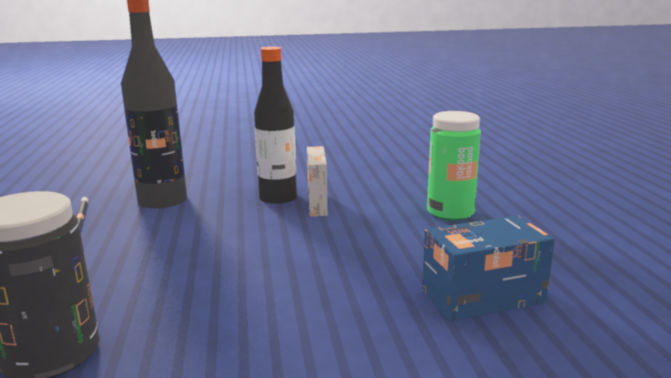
Not the pixel distance, the real one: how far is the point at <537, 271> from the pencil at <82, 211>? 25 in.
Figure out whether the pencil at <82, 211> or the point at <95, 169> is nearer the camera. The pencil at <82, 211>.
Please report the distance between the lens and the bottle at <275, 133>. 33 in.
Give me the depth of the point at <434, 181>. 32 in.
